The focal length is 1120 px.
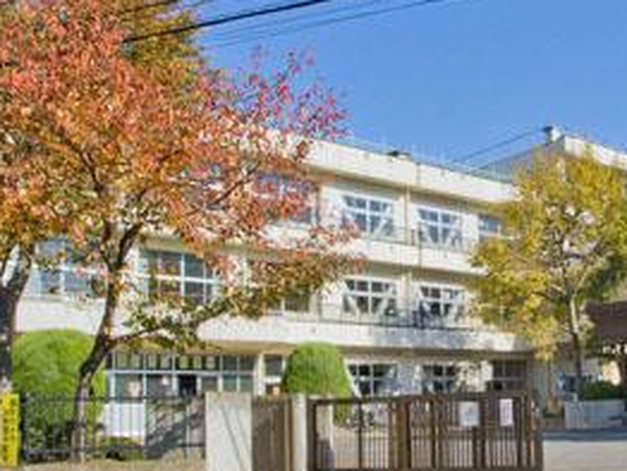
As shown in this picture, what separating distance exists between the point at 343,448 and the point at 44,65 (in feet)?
30.4

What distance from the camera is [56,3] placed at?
703 inches

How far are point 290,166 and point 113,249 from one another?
3.18 meters

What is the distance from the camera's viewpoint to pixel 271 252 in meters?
19.7

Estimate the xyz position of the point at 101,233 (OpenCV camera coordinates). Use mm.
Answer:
(-3012, -38, 16922)

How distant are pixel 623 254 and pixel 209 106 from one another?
27.5 meters

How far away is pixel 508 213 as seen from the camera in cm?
4377

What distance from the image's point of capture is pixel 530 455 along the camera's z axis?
1933 cm

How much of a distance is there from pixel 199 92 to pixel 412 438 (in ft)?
23.5

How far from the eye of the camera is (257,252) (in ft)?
67.1

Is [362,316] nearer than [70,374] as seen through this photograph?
No

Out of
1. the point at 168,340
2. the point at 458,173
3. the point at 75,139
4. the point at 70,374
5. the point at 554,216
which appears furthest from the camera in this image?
the point at 458,173

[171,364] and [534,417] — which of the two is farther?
[171,364]

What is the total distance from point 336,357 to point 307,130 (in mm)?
18626

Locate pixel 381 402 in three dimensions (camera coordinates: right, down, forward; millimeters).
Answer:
(1260, 3069, 20645)

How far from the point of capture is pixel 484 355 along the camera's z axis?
181 feet

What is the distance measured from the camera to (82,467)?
16.1m

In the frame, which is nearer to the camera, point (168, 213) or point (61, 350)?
point (168, 213)

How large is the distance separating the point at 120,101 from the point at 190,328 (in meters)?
4.28

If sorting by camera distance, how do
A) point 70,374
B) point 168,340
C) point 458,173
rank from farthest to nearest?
point 458,173, point 70,374, point 168,340

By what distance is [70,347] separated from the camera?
2780 centimetres

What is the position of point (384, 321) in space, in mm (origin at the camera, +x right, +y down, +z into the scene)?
(3171, 3845, 50204)

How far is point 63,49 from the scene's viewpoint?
16661mm
